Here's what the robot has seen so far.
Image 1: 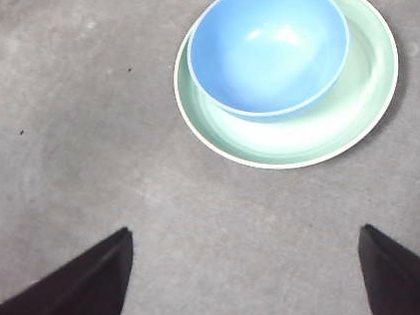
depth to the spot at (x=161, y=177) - 41.1 cm
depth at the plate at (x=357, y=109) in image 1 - 38.6 cm
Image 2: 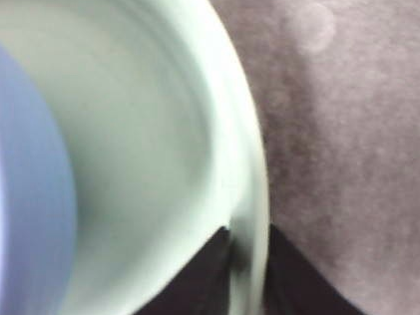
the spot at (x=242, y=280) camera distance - 11.1 cm
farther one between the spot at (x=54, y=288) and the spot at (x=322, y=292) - the spot at (x=54, y=288)
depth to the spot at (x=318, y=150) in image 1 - 37.7 cm
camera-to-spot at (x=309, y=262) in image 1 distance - 35.3 cm
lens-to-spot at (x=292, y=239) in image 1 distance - 36.4 cm
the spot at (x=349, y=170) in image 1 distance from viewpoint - 37.3 cm
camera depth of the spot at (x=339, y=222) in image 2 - 12.5 cm
